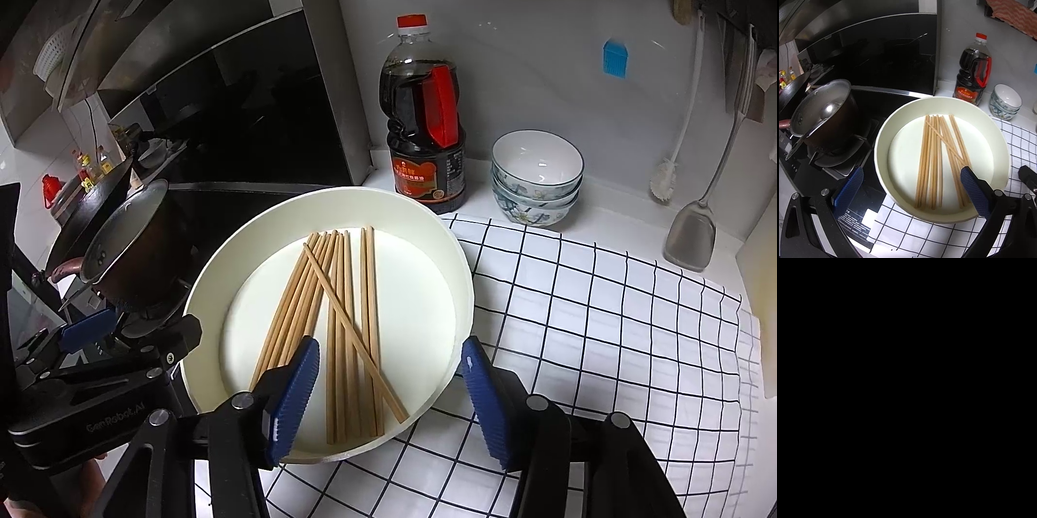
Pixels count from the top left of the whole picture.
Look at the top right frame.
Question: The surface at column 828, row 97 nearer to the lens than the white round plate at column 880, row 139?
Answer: No

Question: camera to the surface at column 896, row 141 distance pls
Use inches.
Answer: Approx. 11.8 inches

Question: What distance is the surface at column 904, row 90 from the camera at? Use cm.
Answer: Approx. 45.3 centimeters

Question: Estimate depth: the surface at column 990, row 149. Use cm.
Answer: Approx. 26.5 centimeters

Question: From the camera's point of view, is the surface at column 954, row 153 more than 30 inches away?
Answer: No

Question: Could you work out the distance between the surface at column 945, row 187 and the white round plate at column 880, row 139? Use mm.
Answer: Approx. 170 millimeters

